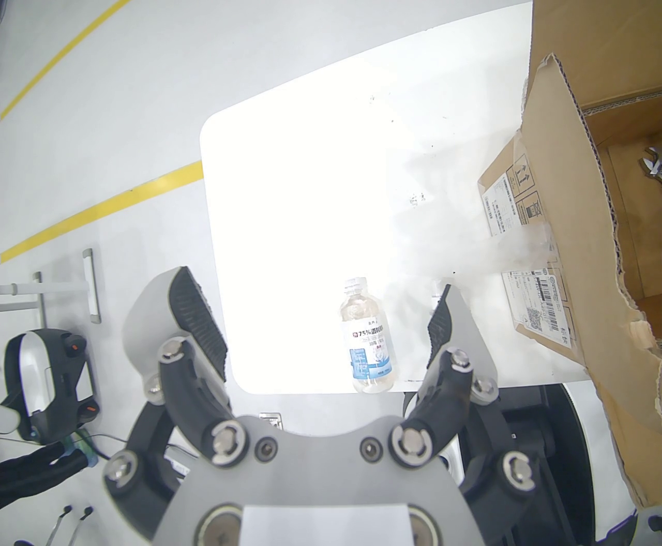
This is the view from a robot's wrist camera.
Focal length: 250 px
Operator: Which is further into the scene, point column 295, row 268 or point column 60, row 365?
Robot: Point column 60, row 365.
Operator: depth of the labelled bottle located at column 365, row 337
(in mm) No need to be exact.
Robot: 370 mm.
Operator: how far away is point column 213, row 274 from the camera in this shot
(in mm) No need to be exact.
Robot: 1260 mm.
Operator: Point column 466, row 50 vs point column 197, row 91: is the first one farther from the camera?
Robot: Nope.
